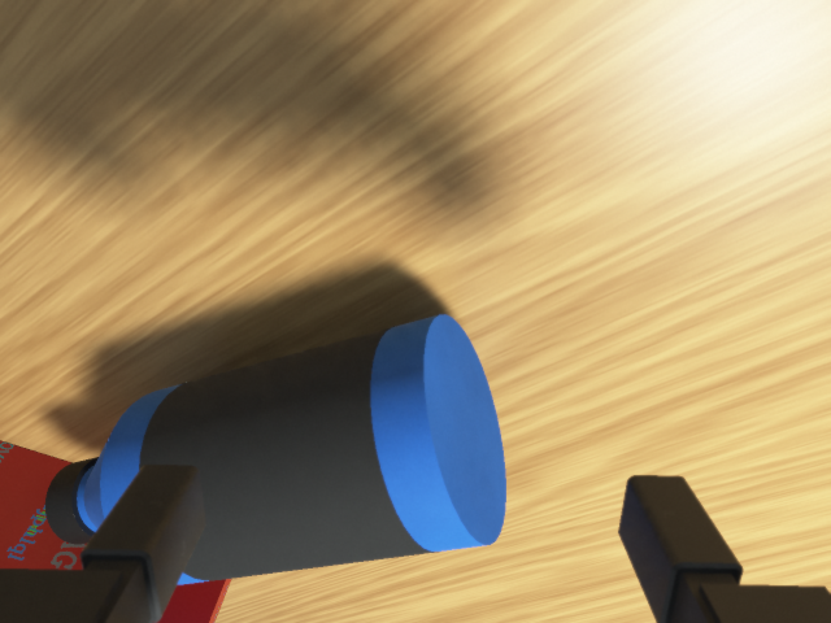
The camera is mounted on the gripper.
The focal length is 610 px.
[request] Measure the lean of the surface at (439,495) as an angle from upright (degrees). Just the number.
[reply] 72
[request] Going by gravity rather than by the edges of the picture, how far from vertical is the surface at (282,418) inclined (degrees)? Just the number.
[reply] 24
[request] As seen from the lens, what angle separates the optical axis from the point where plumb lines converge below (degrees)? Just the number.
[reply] 38
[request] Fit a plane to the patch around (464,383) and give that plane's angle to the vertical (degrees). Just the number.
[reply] 0
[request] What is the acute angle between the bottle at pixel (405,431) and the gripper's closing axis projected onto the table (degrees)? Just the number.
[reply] 24
